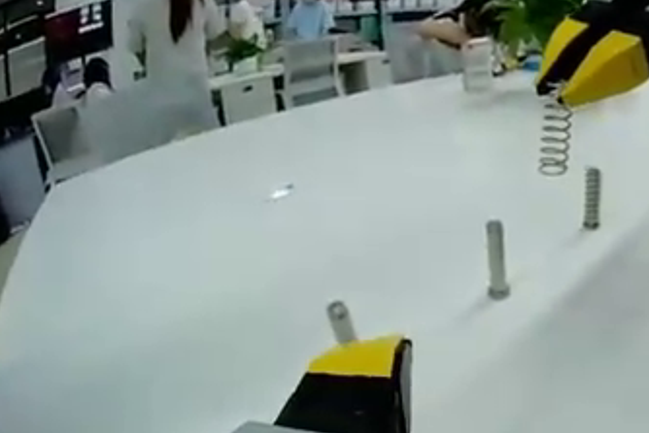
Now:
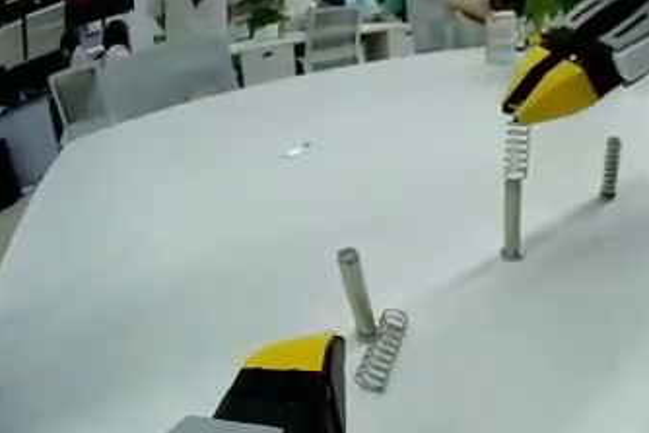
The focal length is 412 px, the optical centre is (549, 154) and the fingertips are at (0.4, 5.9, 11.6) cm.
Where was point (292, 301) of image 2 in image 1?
[288, 347]
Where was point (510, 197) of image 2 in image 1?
[492, 237]
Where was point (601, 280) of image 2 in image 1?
[588, 313]
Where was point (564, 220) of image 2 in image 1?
[549, 254]
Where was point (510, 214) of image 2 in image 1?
[494, 252]
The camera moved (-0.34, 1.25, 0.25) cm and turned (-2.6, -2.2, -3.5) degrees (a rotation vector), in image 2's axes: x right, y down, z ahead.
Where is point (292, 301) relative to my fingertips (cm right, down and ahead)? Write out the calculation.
Same point in image 1: (288, 347)
Lens distortion: too large to triangulate
Depth by eye ≈ 21.9 cm
Right of the camera ≈ -16.8 cm
Down from the camera ≈ 9.7 cm
Offset = (right, down, depth) - fingertips = (-16.8, 9.7, 21.9) - (0.4, 5.9, 11.6) = (-17.2, 3.8, 10.3) cm
Between the fingers? no
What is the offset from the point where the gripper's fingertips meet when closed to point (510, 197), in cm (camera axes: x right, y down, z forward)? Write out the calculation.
Same point in image 1: (492, 237)
Lens distortion: too large to triangulate
Depth by eye ≈ 27.4 cm
Right of the camera = (x - centre x) · depth / focal length = (510 - 549) · 27.4 / 412 = -2.6 cm
Down from the camera = (y - centre y) · depth / focal length = (197 - 154) · 27.4 / 412 = 2.9 cm
Offset = (right, down, depth) - fingertips = (-2.6, 2.9, 27.4) - (0.4, 5.9, 11.6) = (-3.0, -3.0, 15.8) cm
Between the fingers? no
